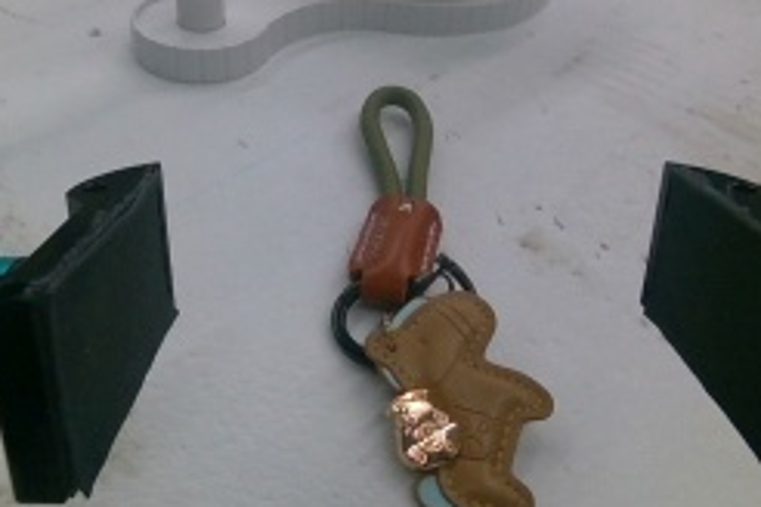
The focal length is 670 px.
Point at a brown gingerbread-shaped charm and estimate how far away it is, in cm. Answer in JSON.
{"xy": [428, 344], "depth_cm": 17.3}
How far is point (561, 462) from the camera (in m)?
0.168
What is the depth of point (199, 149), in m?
0.245
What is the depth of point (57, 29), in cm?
29.7
